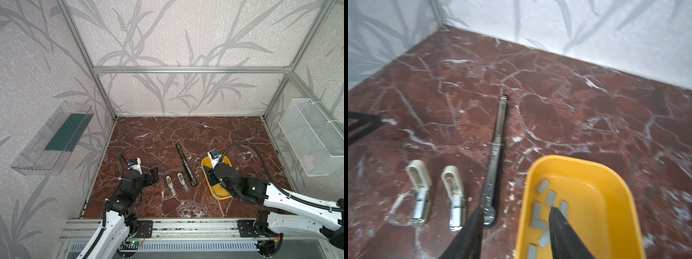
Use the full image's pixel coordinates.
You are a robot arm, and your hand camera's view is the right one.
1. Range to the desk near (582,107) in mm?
roughly 409 millimeters
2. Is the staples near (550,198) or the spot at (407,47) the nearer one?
the staples near (550,198)
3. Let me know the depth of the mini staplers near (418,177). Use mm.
roughly 262 millimeters
